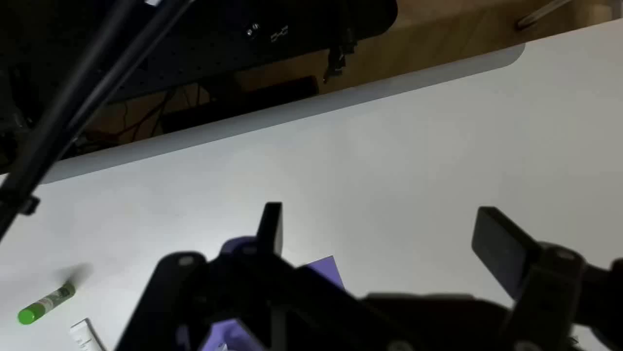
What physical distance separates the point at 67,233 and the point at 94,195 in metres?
0.084

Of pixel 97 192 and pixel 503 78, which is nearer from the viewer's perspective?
pixel 97 192

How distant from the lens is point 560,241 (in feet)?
2.407

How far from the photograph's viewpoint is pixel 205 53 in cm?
64.6

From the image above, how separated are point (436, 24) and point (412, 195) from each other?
116.0cm

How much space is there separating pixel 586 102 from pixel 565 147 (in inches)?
3.97

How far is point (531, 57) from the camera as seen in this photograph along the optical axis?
2.327 ft

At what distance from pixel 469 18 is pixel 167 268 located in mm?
1789

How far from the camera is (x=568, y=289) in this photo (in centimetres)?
9.1

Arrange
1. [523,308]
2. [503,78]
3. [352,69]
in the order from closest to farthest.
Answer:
[523,308]
[503,78]
[352,69]

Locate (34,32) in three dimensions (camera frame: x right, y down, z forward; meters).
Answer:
(-0.464, -0.239, 0.594)

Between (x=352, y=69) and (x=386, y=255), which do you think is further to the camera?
(x=352, y=69)

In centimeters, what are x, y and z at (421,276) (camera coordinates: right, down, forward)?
(21.4, 19.7, 71.0)

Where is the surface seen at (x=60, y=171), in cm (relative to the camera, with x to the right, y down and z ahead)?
(-46.2, -1.1, 65.1)

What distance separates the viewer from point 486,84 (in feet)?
2.308

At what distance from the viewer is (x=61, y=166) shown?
647 millimetres

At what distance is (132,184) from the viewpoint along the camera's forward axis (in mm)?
656

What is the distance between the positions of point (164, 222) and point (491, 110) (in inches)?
26.25

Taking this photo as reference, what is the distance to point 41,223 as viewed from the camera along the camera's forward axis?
645 millimetres

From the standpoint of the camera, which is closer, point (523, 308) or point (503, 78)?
point (523, 308)

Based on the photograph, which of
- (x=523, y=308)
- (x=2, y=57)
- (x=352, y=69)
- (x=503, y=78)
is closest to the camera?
(x=523, y=308)

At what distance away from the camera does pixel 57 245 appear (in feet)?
2.131

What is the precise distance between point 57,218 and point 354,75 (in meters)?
1.213
